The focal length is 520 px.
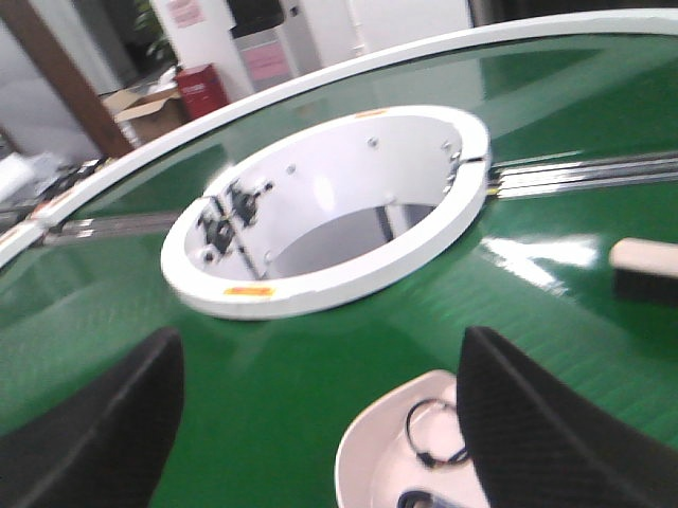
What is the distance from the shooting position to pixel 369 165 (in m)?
1.19

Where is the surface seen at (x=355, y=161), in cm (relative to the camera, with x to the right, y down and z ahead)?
(7.3, -16.0, 119.1)

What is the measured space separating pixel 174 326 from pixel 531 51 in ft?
3.52

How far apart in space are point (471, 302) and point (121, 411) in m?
0.56

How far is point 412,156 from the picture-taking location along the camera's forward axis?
1110 mm

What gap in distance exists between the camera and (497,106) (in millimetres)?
1075

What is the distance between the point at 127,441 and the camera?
0.259 ft

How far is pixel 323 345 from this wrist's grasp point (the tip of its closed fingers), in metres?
0.51

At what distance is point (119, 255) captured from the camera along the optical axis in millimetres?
1037

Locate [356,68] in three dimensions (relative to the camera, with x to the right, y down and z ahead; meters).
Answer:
(0.103, -0.506, 1.621)

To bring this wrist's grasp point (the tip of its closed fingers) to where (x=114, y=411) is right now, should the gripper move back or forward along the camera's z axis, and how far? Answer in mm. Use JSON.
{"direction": "back", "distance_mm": 31}

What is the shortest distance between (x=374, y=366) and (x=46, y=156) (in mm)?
1703

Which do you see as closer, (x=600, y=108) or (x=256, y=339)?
(x=256, y=339)

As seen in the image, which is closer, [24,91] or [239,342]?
[239,342]

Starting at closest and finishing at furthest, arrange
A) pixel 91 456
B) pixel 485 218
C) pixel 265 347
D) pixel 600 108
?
1. pixel 91 456
2. pixel 265 347
3. pixel 485 218
4. pixel 600 108

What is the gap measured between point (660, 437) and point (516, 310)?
0.19 metres

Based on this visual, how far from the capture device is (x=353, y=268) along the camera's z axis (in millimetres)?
672

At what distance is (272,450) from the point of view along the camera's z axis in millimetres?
521

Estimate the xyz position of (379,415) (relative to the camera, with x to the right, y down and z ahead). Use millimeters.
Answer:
(51, 165, 469)

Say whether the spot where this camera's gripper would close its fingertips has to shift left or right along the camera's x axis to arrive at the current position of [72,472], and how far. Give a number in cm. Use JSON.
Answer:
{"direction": "left", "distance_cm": 3.4}

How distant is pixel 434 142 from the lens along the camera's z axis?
3.382 ft

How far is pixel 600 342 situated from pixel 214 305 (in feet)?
1.54

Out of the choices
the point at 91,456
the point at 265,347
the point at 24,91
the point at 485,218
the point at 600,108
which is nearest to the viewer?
the point at 91,456

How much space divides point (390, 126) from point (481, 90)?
0.24 meters

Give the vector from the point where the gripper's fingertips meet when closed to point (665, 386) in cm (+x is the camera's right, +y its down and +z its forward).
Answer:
(28.7, 10.0, 31.9)

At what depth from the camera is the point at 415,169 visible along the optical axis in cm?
111.1
